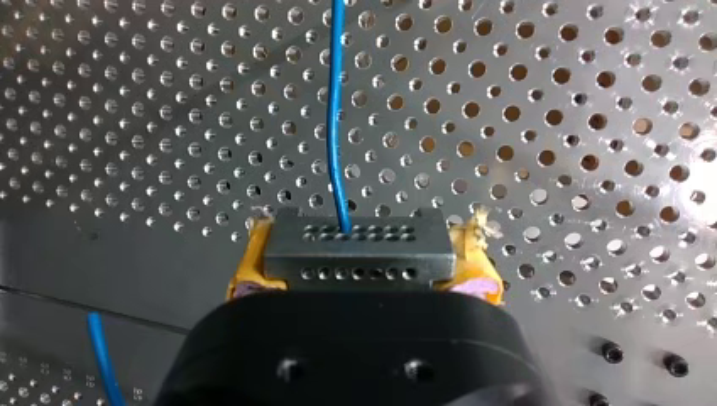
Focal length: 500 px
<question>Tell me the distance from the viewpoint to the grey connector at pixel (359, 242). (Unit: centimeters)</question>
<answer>Roughly 11.7 centimeters.</answer>
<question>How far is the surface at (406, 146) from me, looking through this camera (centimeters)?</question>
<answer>Roughly 27.3 centimeters.</answer>
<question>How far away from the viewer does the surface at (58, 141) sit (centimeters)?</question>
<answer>Roughly 33.4 centimeters.</answer>
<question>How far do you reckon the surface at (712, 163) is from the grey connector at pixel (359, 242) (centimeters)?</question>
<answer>Roughly 20.5 centimeters.</answer>
